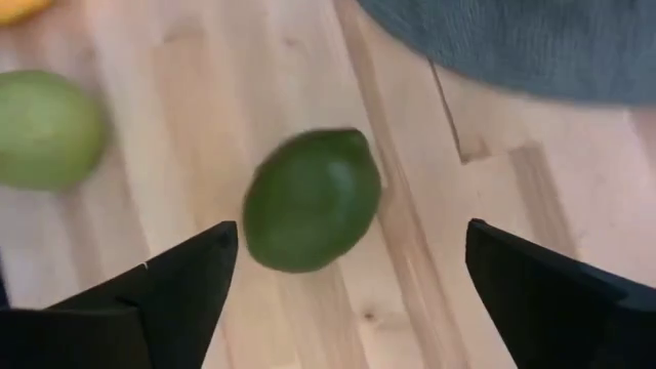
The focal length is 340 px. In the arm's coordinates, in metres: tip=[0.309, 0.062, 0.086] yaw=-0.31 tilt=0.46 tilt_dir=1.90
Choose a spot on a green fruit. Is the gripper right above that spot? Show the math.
Green fruit: pixel (53, 129)
Where the gripper would land: (388, 217)
Gap right in the image ~ -0.202 m
Gap up in the image ~ 0.053 m
Image right, in the arm's axes = (cos(yaw), sin(yaw)) = (cos(-0.31), sin(-0.31)) = (0.952, -0.305)
Image up, in the arm's axes = (-sin(yaw), cos(yaw)) = (0.305, 0.952)
Move = gap right * image right + gap up * image up = -0.202 * (0.952, -0.305) + 0.053 * (0.305, 0.952) = (-0.176, 0.112) m
Target = tip + move = (0.309, 0.062) + (-0.176, 0.112) = (0.133, 0.174) m
Distance to move = sqrt((-0.176)**2 + 0.112**2) = 0.209 m
Lined up (within 0.02 m)? 0.209 >= 0.02, so no
